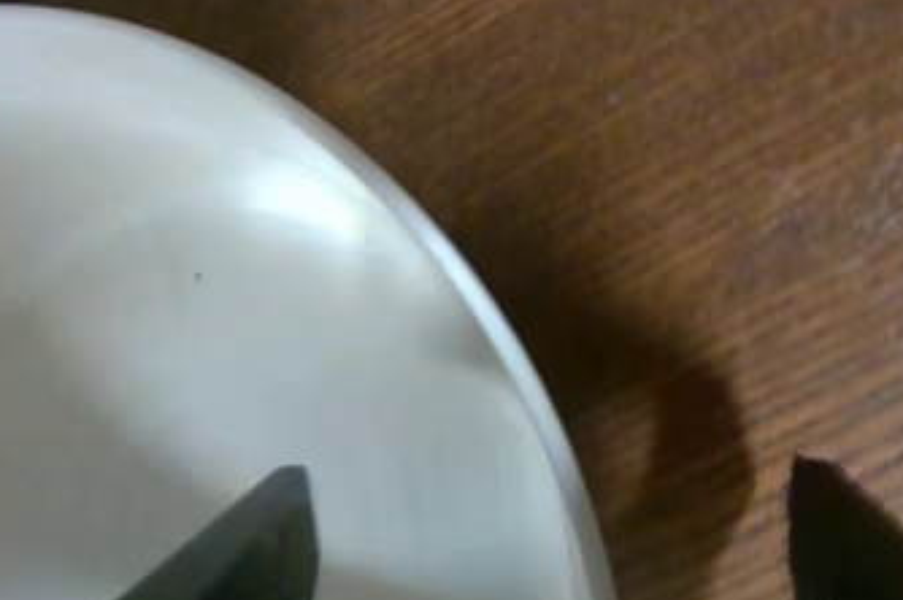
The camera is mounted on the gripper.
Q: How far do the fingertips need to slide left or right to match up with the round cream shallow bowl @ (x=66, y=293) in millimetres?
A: left 67
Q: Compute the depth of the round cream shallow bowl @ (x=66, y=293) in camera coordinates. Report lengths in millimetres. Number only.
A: 125
